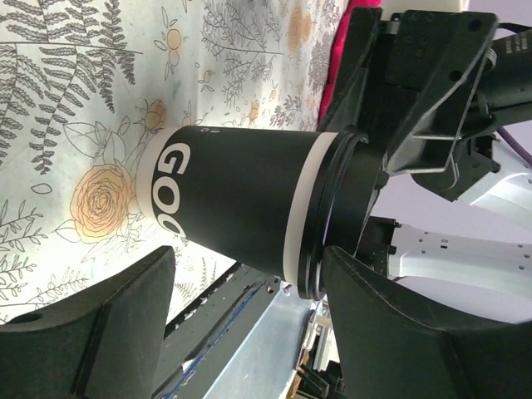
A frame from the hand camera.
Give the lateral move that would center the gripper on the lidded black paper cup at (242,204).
Left 0.004 m.
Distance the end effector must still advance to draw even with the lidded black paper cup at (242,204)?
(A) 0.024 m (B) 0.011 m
(A)
